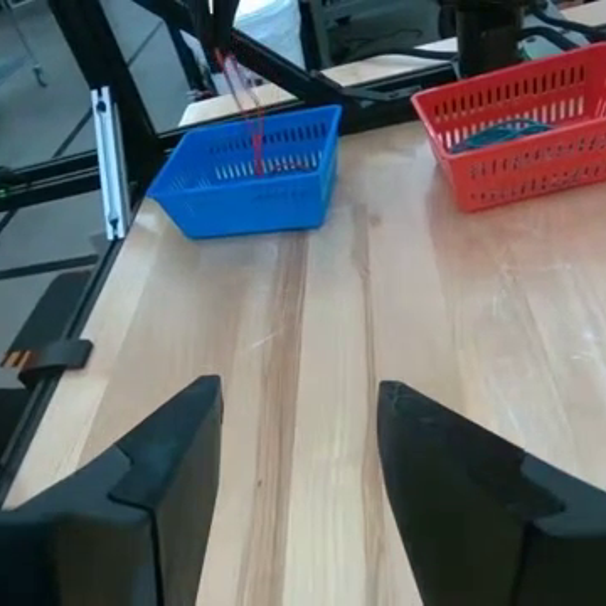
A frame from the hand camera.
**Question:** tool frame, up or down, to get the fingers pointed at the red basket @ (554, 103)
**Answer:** up

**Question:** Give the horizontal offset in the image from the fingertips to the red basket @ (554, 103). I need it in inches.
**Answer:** 9.2 inches right

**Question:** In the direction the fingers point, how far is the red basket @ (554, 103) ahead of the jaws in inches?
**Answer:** ~14.8 inches

